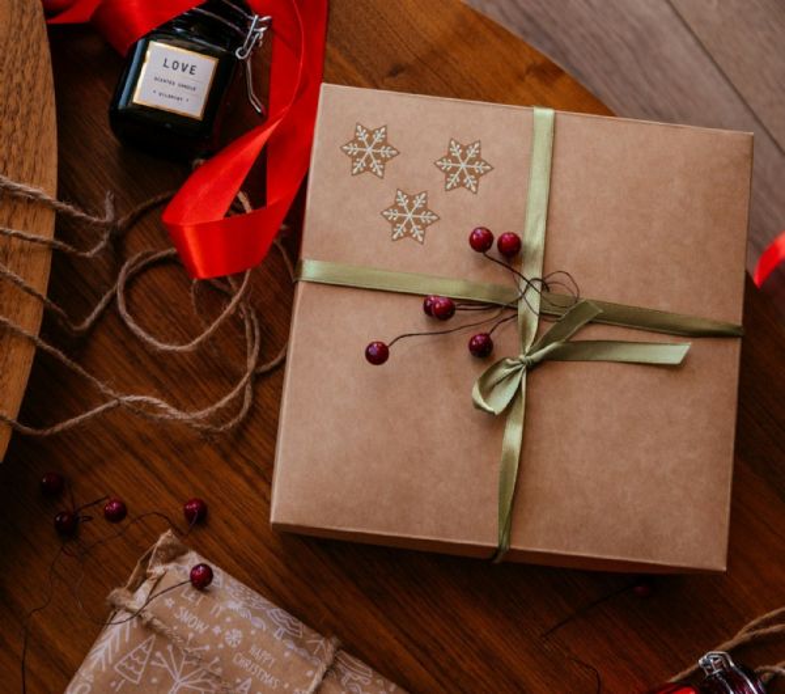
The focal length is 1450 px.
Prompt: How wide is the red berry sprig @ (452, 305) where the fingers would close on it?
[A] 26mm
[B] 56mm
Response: [B]

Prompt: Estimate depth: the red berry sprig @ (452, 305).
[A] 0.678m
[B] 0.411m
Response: [A]

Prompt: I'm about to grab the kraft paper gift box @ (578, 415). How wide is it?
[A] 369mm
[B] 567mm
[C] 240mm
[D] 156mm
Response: [C]

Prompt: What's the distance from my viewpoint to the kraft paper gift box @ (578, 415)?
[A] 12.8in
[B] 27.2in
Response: [B]

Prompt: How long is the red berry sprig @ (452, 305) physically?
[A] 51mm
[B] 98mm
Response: [B]

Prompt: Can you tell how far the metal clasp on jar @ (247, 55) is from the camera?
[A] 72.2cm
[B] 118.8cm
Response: [A]

